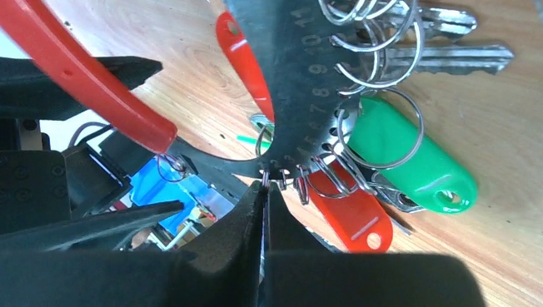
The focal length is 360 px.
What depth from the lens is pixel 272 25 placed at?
0.276ft

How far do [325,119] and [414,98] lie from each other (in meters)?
0.025

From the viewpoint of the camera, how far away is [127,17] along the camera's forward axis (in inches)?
8.40

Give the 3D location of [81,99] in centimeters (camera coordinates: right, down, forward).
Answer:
(-5.9, -1.7, 11.2)

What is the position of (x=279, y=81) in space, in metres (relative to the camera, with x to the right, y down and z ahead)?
(0.002, -0.020, 0.097)

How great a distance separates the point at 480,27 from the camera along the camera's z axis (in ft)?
0.214

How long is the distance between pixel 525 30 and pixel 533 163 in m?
0.036

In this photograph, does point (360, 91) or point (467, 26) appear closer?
point (467, 26)

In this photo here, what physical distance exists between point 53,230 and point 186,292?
9.5 centimetres

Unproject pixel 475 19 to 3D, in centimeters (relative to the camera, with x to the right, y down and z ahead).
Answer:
(3.8, -2.5, 6.4)

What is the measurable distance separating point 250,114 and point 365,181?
87 mm

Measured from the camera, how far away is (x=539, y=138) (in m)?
0.075

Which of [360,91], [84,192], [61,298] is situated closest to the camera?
[61,298]

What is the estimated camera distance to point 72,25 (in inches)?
13.77

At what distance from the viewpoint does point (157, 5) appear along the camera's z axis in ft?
0.544

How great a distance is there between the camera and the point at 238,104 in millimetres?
192

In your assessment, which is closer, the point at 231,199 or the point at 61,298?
the point at 61,298

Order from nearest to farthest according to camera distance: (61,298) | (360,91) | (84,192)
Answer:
(61,298) < (360,91) < (84,192)

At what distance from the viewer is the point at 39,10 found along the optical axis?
0.307 ft

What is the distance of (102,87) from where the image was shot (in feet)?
0.359

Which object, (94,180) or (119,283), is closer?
(119,283)

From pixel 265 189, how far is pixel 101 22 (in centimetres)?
21.8

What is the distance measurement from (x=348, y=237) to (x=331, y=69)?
0.077 metres
